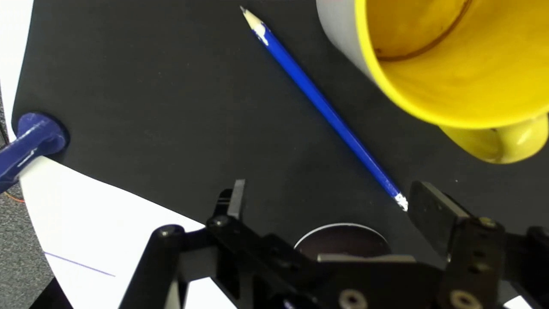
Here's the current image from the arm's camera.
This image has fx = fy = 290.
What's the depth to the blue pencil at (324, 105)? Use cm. I'd say 18.4 cm.
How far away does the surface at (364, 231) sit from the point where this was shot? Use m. That's 0.236 m.
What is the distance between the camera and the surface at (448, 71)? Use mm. About 128 mm from the camera.
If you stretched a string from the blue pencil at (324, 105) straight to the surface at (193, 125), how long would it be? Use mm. approx 88 mm
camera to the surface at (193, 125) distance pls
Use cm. Close to 19.9 cm.
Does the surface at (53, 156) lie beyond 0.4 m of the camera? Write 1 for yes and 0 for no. 0
